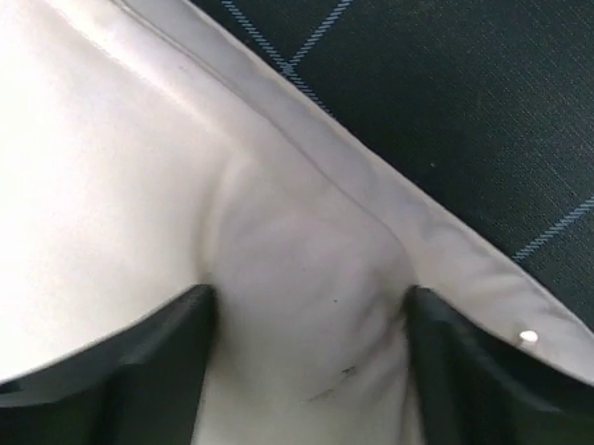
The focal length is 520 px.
(1) Looking at this photo, is point (335, 247) or point (32, 392) farther from where the picture was taken? Reply in plain English.
Solution: Point (335, 247), I'd say.
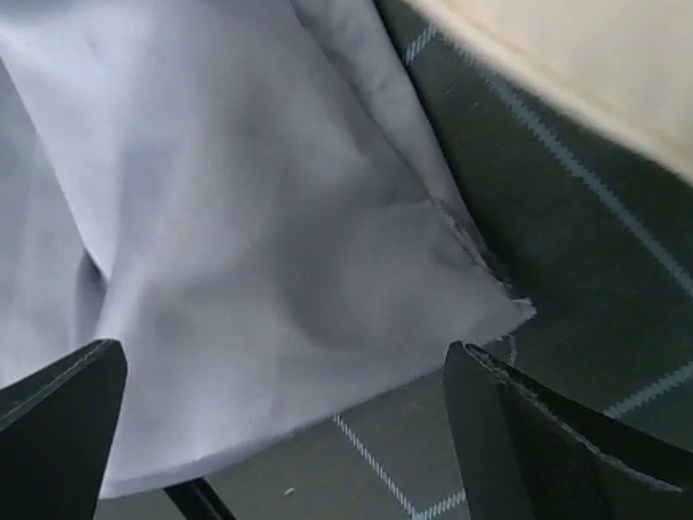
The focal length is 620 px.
(2) Looking at this photo, is point (560, 517) or point (138, 72) farther from where the picture was taken? Reply in plain English.
Solution: Point (138, 72), I'd say.
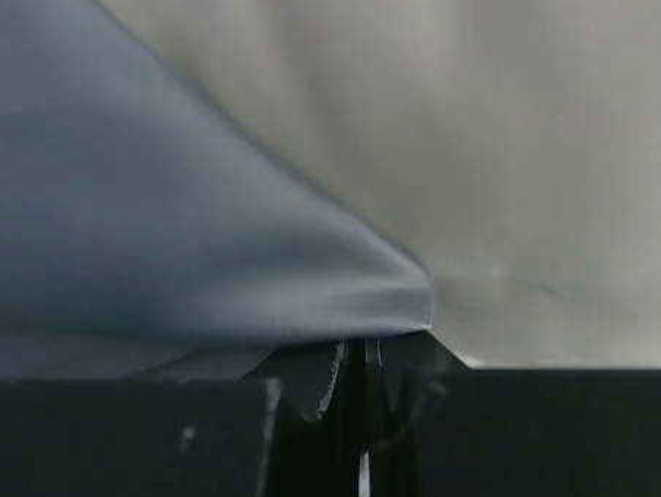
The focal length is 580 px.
(3) Looking at this photo, is point (550, 462) or point (279, 363) farther from where the picture was taken? Reply in plain English.
Solution: Point (279, 363), I'd say.
